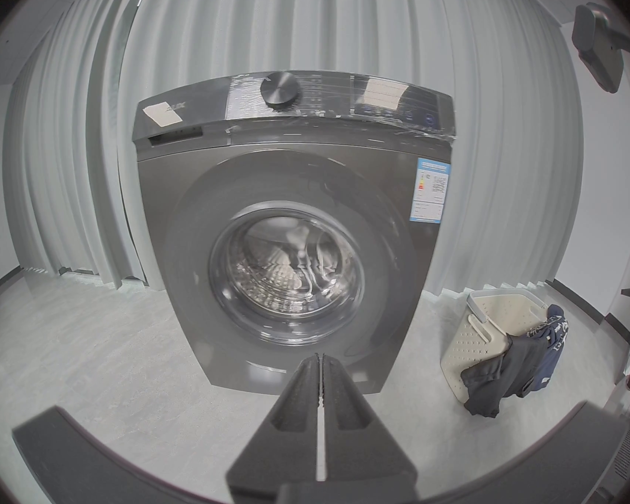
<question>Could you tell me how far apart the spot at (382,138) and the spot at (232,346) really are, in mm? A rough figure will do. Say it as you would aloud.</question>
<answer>Five hundred seventeen millimetres.</answer>
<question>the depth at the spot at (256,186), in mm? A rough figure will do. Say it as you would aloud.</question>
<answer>Two hundred eighty-nine millimetres.</answer>
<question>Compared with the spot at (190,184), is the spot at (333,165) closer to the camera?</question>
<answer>Yes.</answer>
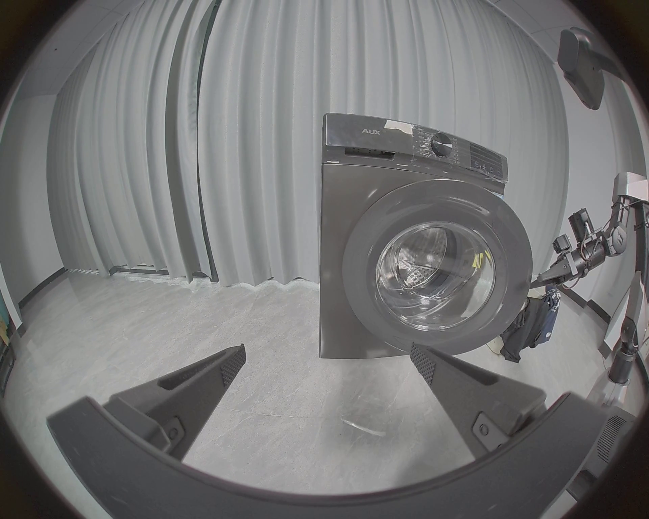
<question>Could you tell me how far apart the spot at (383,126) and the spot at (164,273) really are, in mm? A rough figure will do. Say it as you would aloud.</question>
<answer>One thousand six hundred ninety-three millimetres.</answer>
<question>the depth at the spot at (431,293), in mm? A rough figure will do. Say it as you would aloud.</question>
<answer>Five hundred forty-two millimetres.</answer>
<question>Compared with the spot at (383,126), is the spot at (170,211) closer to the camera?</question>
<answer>No.</answer>
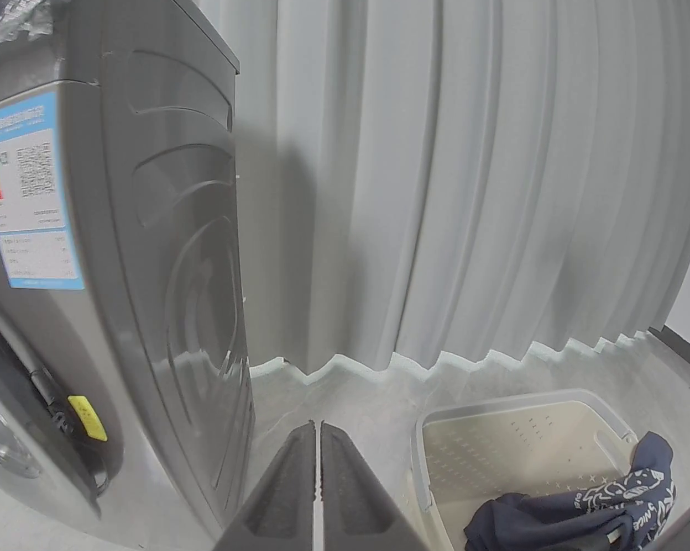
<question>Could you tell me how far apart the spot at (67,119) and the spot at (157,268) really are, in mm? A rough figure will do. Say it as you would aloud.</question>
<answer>One hundred thirty-two millimetres.</answer>
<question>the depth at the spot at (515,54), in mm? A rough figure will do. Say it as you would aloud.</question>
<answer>Six hundred twenty-four millimetres.</answer>
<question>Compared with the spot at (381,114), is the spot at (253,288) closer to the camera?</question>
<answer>No.</answer>
